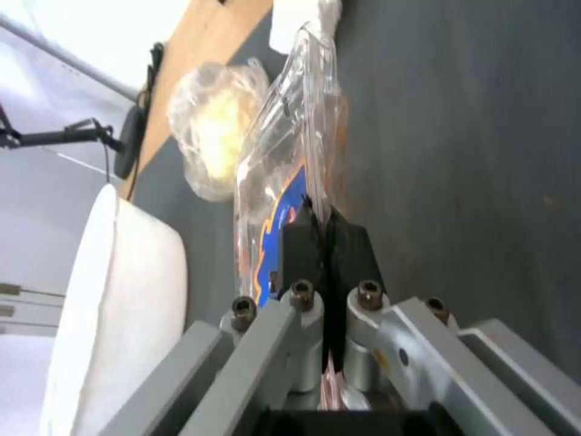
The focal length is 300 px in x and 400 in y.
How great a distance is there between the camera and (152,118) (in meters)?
0.660

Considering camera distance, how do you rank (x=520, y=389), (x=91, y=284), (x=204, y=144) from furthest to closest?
1. (x=91, y=284)
2. (x=204, y=144)
3. (x=520, y=389)

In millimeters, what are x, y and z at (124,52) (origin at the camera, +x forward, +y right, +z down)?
(775, -444, -329)

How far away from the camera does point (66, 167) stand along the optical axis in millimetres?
1069

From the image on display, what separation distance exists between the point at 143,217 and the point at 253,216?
0.236m

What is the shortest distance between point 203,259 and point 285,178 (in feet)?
0.669

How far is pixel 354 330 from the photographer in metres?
0.091

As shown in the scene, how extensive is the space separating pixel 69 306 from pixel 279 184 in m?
0.407

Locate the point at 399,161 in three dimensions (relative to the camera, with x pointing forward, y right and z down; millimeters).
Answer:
(176, 64, -25)

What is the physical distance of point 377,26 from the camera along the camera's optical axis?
0.210 metres

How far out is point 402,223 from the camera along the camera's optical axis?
0.167 m

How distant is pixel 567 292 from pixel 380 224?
8.5 centimetres

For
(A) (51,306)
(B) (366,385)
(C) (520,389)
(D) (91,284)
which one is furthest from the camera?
(A) (51,306)

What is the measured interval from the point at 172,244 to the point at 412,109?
0.289 meters

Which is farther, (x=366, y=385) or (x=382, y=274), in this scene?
(x=382, y=274)

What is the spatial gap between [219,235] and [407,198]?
20.3cm

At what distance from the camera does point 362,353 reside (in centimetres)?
9.1

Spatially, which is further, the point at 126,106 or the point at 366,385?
the point at 126,106

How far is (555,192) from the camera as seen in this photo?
0.121 m

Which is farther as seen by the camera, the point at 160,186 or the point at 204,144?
the point at 160,186

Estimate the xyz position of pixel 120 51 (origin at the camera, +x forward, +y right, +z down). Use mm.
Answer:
(772, -454, -331)

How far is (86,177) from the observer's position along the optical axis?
1.101 m

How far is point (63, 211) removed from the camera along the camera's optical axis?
995 mm
